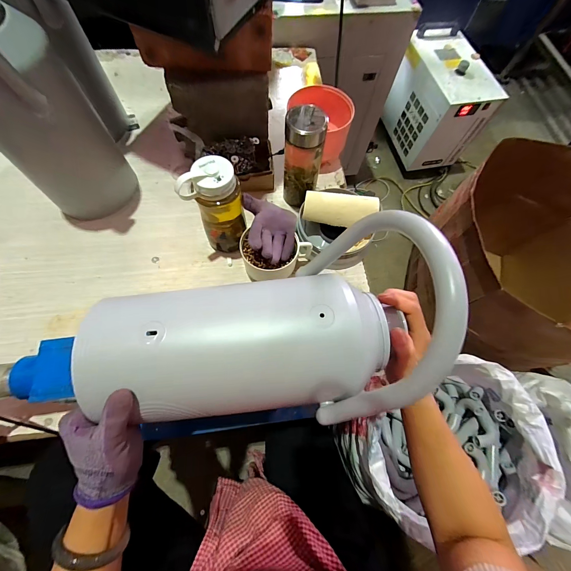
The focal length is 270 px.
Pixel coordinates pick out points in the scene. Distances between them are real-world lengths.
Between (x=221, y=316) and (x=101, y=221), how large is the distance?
478mm

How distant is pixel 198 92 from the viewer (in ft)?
1.72

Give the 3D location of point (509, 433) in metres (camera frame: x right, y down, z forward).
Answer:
(0.547, 0.362, 0.671)

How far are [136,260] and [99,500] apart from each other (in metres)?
0.41

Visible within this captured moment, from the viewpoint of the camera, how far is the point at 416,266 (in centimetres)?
114.0

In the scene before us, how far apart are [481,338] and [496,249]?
0.82 m

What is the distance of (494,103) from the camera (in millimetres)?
1246

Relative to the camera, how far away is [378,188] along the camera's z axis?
1.56m

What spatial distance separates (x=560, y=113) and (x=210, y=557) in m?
2.96

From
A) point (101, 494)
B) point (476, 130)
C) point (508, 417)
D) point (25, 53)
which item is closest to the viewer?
point (101, 494)

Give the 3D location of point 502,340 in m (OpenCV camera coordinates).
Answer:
(0.657, 0.166, 0.833)

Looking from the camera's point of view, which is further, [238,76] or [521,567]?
[238,76]

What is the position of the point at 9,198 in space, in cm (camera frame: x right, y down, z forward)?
(-59.4, -18.7, 59.1)

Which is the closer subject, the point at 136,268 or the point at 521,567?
the point at 521,567

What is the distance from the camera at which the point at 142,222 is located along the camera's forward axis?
23.49 inches

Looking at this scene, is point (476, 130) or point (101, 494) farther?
point (476, 130)

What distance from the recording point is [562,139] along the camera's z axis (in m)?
1.88

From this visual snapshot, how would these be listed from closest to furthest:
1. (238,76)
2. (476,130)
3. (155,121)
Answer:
(238,76) → (155,121) → (476,130)

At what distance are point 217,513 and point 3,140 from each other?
2.390 ft

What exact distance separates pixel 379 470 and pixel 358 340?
419mm

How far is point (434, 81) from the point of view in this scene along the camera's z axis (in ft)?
4.03

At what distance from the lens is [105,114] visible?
2.054 feet

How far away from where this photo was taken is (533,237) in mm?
1227
